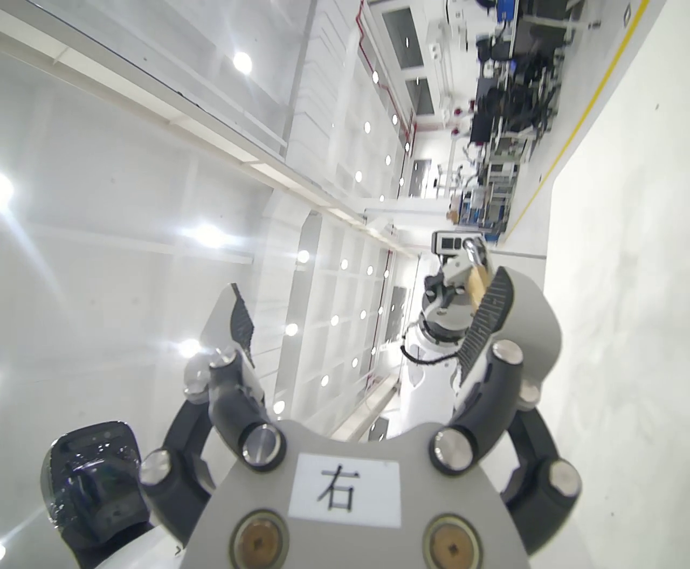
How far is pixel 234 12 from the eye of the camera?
3.293 meters

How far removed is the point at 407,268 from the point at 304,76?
15.219ft

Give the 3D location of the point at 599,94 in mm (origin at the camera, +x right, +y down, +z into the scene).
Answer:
(2192, -1513, 2062)

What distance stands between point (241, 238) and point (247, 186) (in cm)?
81.6

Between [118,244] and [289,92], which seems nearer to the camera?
[118,244]

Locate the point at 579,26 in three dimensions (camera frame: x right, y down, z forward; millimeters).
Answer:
(2105, -2191, 2075)

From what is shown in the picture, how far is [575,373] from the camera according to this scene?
0.381 meters

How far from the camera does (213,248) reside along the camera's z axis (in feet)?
12.053

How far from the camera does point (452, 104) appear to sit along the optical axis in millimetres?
5991

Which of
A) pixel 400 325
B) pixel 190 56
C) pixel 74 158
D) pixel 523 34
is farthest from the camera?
pixel 400 325

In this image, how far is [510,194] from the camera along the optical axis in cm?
554.4

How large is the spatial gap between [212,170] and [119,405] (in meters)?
3.417

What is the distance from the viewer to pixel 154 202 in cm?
310.7

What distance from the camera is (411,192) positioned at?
666.1 centimetres

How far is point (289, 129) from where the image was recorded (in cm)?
410.6

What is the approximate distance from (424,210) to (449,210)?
533 millimetres

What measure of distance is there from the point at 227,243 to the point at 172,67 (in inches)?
88.38

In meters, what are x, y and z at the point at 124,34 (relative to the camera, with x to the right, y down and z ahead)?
(-2.412, -2.512, 2.457)

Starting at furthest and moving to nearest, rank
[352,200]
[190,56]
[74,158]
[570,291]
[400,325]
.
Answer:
[400,325] → [352,200] → [190,56] → [74,158] → [570,291]

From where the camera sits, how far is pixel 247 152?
3.394 meters

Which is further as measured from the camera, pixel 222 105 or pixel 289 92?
pixel 289 92

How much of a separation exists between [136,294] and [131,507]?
3.554 m

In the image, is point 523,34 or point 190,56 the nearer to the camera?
point 523,34
